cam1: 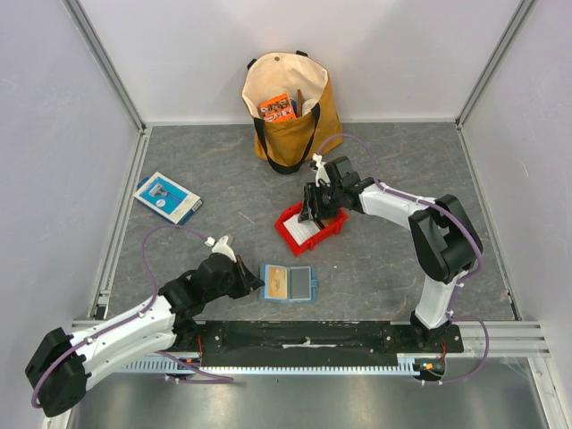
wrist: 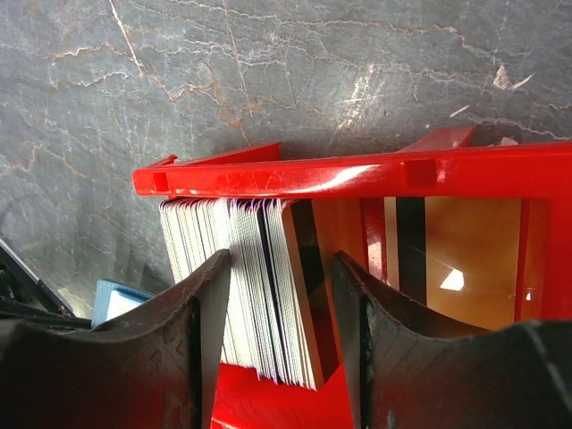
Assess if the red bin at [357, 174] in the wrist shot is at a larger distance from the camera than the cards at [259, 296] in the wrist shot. No.
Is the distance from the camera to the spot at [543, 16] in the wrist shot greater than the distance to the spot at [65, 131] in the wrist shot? No.
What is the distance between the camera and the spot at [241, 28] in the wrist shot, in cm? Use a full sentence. Measured from the camera, the spot at [241, 28] in the wrist shot is 17.9 cm away.
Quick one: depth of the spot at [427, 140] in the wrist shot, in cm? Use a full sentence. The z-distance from the camera to the spot at [427, 140] in the wrist shot is 13.4 cm.
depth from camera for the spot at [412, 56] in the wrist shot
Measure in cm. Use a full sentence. The distance between the lens and the spot at [412, 56] in the wrist shot is 14.4 cm.
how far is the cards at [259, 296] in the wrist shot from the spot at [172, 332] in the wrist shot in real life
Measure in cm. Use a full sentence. The distance separating the spot at [172, 332] in the wrist shot and the cards at [259, 296] in the wrist shot is roughly 7.0 cm.
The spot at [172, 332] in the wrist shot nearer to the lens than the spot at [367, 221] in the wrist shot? Yes.
